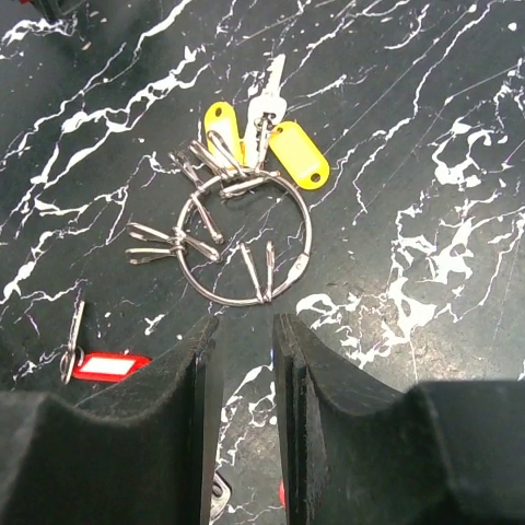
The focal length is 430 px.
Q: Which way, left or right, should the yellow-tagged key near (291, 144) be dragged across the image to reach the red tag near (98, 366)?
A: left
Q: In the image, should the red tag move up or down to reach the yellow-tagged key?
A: up
